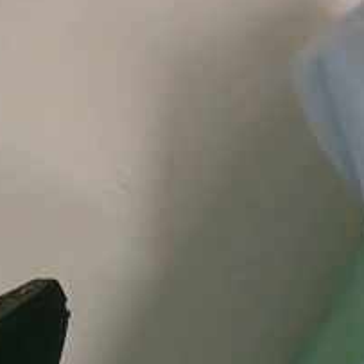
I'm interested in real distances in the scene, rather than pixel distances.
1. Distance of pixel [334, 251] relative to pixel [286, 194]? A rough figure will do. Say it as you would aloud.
Four centimetres.
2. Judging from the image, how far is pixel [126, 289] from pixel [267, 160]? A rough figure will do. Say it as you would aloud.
Nine centimetres.
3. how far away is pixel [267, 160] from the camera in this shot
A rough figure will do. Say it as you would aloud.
Thirty-two centimetres.
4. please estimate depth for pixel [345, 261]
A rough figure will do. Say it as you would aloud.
Thirty-four centimetres.
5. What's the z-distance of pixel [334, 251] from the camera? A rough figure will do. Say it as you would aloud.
Thirty-four centimetres.
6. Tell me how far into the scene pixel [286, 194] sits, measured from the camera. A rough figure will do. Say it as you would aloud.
Thirty-three centimetres.
